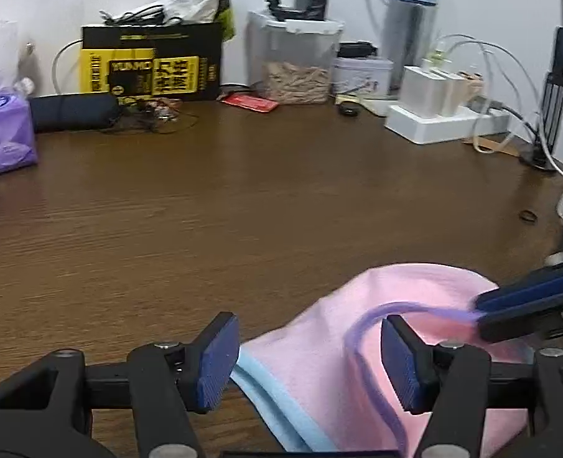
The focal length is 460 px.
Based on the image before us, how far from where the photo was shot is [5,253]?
31.6cm

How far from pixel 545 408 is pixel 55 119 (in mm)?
560

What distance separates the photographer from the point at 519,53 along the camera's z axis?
2.744ft

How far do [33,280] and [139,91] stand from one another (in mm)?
365

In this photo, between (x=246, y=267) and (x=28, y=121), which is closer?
(x=246, y=267)

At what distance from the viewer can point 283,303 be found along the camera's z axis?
30.7 cm

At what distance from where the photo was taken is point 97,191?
1.326 ft

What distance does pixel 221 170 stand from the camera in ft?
1.507

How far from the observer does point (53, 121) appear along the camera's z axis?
0.500 m

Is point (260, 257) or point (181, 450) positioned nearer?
point (181, 450)

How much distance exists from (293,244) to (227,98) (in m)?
0.354

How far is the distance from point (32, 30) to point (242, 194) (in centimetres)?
42.8

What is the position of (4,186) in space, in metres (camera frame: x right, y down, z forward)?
(-0.272, -0.038, 0.396)

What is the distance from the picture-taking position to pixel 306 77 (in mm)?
638

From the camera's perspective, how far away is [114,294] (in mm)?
297

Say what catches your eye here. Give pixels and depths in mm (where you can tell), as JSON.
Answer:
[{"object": "stand", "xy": [553, 95], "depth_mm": 517}, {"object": "brown wooden table", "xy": [173, 235], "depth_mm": 361}, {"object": "plastic container", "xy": [295, 61], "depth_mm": 624}, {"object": "water bottle", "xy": [414, 10]}, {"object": "power strip", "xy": [441, 124], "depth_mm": 573}, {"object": "pink garment", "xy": [423, 290]}]

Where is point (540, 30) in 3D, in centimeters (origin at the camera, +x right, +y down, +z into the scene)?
(55.2, -42.4, 82.2)

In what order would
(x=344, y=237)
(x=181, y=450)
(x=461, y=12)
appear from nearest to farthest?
1. (x=181, y=450)
2. (x=344, y=237)
3. (x=461, y=12)
